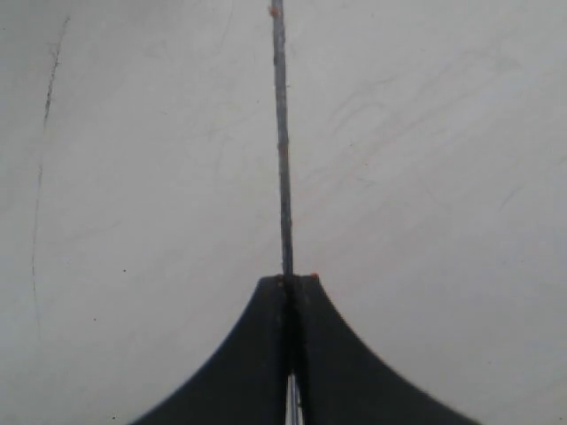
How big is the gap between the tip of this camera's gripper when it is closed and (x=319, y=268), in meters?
0.115

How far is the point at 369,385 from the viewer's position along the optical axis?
0.068 m

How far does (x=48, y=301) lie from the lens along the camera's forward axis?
0.962 feet

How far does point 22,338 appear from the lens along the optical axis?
30.6 centimetres

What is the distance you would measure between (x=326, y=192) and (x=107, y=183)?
0.440 ft

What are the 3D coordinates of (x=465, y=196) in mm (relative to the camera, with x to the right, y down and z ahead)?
(86, 1, 205)

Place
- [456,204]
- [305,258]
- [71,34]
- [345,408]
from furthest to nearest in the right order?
[71,34]
[305,258]
[456,204]
[345,408]

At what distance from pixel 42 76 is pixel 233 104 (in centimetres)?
12.5

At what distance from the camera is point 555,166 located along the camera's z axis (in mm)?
193

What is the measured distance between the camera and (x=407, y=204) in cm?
21.4

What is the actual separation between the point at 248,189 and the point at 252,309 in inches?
5.68

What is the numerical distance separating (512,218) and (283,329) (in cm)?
15.1

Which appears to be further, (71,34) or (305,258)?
(71,34)

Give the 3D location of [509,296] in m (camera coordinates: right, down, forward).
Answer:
(0.107, 0.048, 0.207)

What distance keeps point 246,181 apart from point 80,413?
0.680ft

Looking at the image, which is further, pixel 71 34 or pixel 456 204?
pixel 71 34

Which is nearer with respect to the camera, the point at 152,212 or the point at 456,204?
the point at 456,204

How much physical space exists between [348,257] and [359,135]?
6.3cm

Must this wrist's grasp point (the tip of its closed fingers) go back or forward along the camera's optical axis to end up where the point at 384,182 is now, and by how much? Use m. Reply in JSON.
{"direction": "forward", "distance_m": 0.096}

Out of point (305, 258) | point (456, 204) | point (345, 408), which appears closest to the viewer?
point (345, 408)

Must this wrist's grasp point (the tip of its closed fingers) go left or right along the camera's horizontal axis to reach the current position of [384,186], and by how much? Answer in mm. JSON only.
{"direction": "right", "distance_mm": 49}

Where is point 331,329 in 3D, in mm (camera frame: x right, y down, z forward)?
(10, 27, 87)

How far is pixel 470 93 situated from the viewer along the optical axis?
7.79 inches

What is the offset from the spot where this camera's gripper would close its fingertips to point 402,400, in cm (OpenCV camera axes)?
(1.6, -0.2, -5.7)

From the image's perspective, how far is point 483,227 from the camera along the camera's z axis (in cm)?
20.5

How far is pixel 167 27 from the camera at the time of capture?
23.6cm

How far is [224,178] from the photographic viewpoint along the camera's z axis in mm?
241
